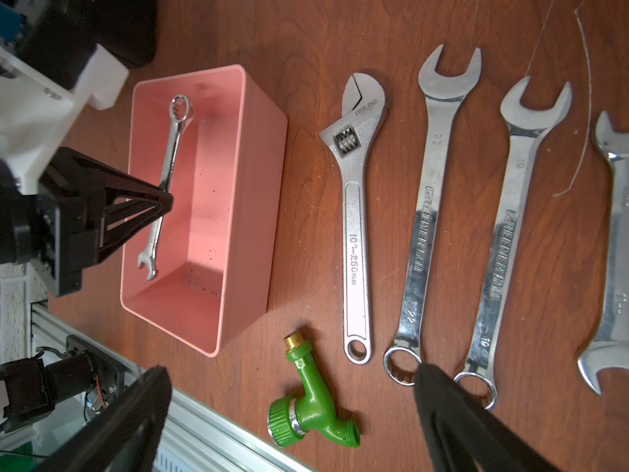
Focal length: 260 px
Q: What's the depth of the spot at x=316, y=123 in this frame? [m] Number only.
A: 0.264
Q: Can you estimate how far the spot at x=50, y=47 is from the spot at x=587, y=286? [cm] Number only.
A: 34.6
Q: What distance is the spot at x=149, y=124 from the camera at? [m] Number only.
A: 0.272
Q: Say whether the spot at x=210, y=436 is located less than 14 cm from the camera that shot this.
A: no
